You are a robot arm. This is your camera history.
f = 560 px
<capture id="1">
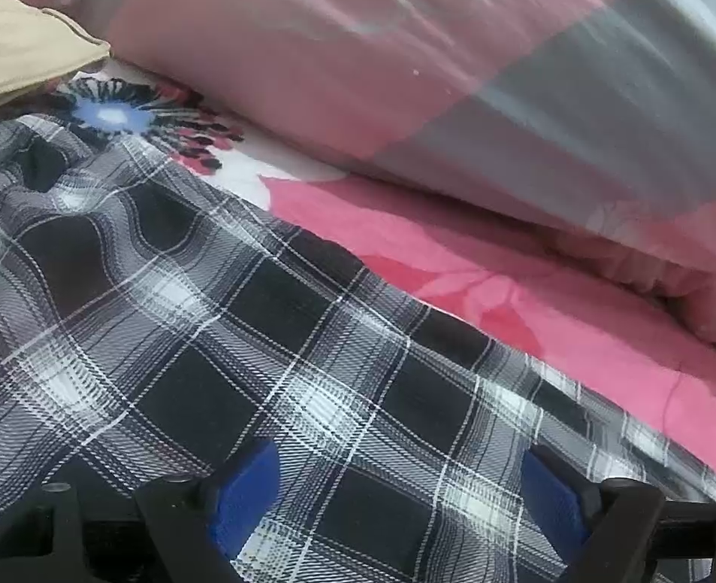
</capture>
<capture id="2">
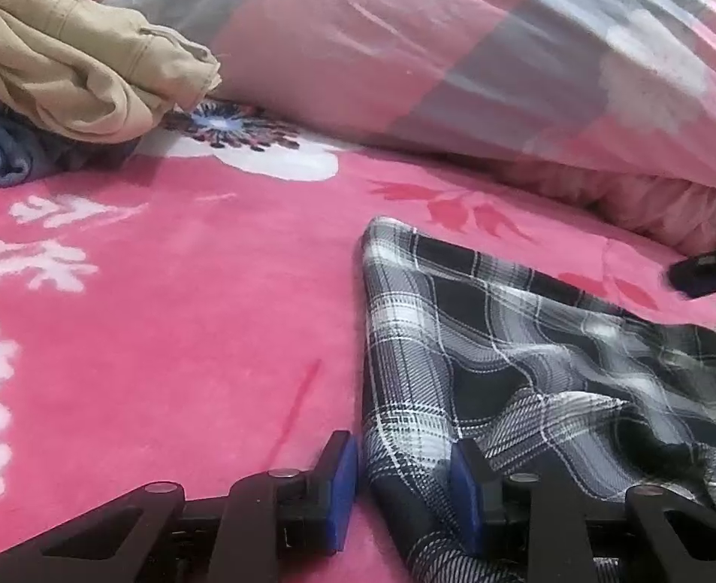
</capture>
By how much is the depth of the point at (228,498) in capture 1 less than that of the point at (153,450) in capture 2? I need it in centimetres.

2.9

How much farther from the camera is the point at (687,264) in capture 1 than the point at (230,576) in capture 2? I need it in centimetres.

27.5

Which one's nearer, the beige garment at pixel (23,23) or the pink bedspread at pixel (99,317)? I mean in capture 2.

pink bedspread

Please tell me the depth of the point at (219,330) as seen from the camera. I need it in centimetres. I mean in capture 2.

18.3

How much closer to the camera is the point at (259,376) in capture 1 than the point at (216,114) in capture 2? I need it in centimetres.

29.4

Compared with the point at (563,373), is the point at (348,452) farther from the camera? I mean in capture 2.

No.

